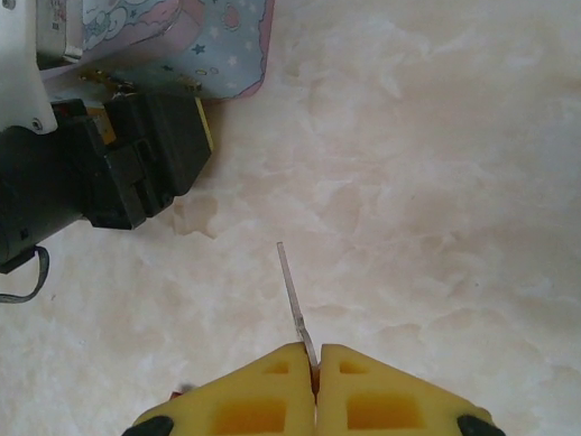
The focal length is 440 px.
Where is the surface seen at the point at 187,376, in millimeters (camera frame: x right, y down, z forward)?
(-59, 91, 258)

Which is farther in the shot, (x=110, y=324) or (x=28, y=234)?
(x=110, y=324)

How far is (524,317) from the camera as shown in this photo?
170 millimetres

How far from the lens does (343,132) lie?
237mm

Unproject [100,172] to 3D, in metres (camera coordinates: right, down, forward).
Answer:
(-0.093, -0.023, 0.219)

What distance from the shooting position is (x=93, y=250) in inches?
13.29

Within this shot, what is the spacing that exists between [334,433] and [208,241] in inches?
8.70

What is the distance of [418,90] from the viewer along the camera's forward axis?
217 millimetres

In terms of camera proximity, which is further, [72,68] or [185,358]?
[185,358]

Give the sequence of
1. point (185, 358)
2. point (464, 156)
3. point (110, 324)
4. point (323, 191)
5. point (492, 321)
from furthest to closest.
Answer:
1. point (110, 324)
2. point (185, 358)
3. point (323, 191)
4. point (464, 156)
5. point (492, 321)

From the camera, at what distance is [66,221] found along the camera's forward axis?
8.93 inches

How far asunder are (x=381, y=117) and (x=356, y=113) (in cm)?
1.6

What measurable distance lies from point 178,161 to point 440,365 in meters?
0.169

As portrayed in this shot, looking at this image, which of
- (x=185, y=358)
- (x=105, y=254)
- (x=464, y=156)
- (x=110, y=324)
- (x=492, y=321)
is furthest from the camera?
(x=105, y=254)

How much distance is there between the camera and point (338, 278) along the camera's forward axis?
0.219 meters

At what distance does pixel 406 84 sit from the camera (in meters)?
0.222

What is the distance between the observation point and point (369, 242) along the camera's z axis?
214 millimetres

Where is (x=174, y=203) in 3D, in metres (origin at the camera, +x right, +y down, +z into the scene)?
(-0.078, -0.010, 0.299)

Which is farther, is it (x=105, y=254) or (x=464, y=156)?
(x=105, y=254)

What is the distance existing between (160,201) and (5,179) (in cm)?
7.4

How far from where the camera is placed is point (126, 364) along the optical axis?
11.38 inches

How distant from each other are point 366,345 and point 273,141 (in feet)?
0.421

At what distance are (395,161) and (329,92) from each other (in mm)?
62
